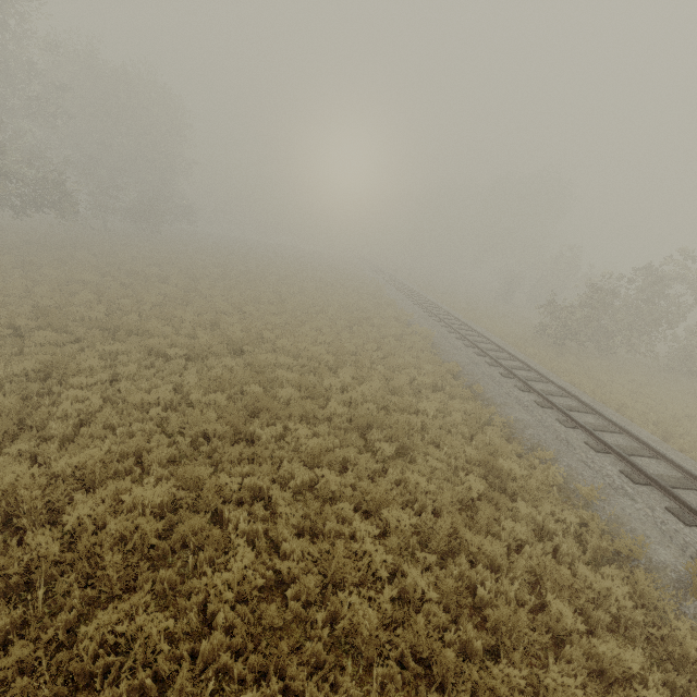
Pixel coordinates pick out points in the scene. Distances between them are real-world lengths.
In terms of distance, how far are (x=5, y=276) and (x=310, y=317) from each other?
45.6ft

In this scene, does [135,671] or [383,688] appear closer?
[135,671]

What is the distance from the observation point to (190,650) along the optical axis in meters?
4.16

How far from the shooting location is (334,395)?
34.5ft

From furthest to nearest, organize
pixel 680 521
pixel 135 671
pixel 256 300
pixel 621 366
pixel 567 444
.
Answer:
pixel 621 366, pixel 256 300, pixel 567 444, pixel 680 521, pixel 135 671

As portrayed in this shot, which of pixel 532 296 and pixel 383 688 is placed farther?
pixel 532 296

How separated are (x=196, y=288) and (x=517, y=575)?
19085 millimetres

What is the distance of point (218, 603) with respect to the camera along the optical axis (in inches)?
180

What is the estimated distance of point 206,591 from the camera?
4.74 meters

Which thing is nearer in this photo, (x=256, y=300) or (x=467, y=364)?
(x=467, y=364)

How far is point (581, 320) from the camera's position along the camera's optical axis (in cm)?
2117

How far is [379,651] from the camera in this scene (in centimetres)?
435

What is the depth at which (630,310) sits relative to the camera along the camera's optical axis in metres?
21.4

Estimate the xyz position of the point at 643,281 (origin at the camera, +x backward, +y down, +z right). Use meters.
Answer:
(-20.59, -3.96, 17.41)

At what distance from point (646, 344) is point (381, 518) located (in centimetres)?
2116

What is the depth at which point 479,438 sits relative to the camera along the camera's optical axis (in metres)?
9.27

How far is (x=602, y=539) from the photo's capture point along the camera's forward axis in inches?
265

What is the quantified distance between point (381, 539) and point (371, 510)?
0.51 meters

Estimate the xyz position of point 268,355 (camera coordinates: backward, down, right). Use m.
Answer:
(-11.91, 0.24, -2.74)

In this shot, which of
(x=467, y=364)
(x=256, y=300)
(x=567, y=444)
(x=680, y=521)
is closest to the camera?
(x=680, y=521)

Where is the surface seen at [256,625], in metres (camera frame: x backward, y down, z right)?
(-4.62, 3.68, -1.22)
